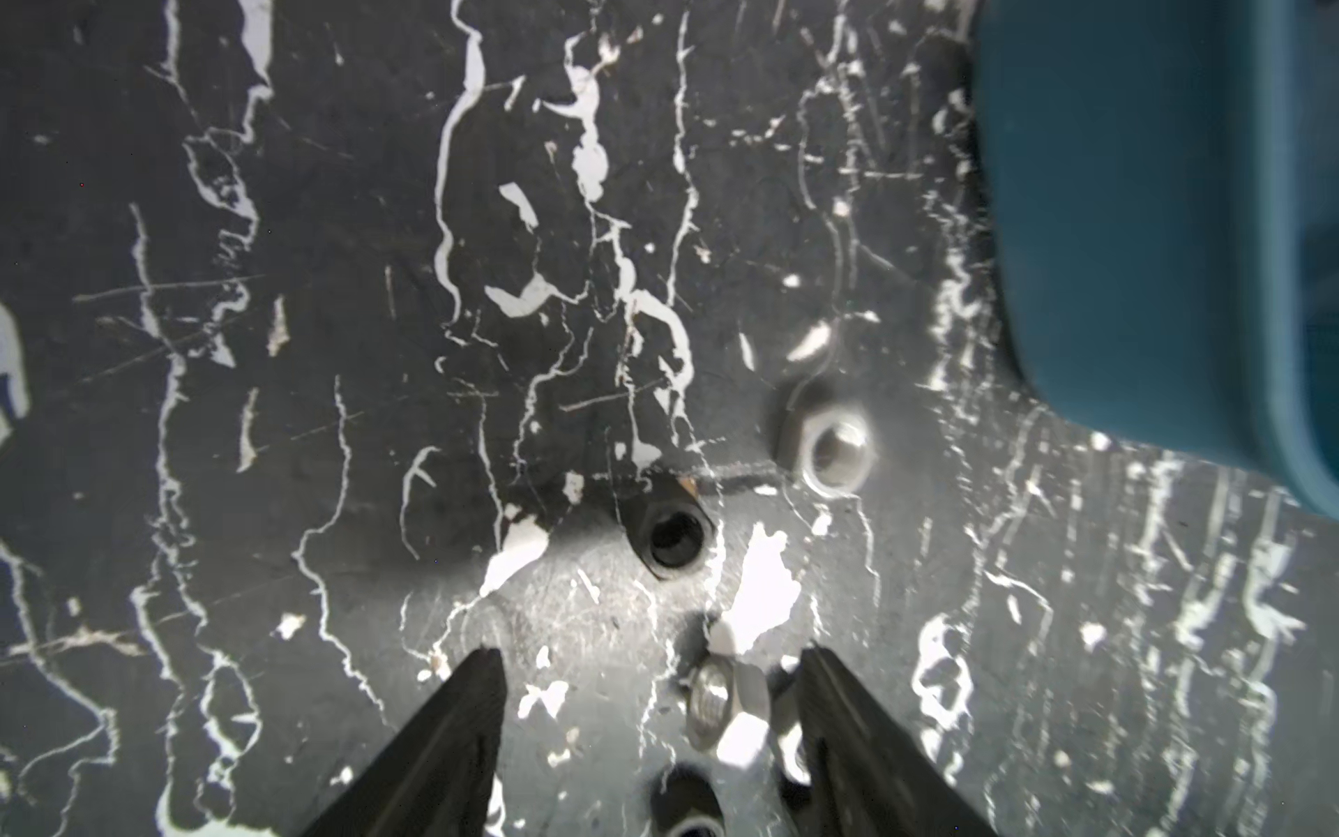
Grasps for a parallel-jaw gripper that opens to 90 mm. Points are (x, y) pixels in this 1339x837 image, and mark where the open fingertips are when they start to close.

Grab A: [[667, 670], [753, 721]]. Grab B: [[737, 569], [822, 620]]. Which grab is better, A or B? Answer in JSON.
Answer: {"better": "A", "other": "misses"}

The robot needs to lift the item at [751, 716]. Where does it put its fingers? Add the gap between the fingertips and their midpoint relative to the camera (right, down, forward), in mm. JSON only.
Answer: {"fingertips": [[638, 760], [792, 626]], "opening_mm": 57, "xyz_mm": [18, 79, 138]}

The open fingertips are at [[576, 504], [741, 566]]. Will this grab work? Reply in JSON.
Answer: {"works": true}

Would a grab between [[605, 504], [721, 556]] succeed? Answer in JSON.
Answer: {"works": true}

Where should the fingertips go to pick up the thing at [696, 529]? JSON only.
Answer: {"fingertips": [[603, 575], [732, 478]]}

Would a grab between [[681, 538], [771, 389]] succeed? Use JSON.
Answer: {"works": false, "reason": "misses"}

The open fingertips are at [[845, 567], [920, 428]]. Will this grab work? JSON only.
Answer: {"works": false, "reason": "misses"}

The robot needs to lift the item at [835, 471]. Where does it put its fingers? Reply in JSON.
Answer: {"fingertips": [[787, 520], [847, 368]]}

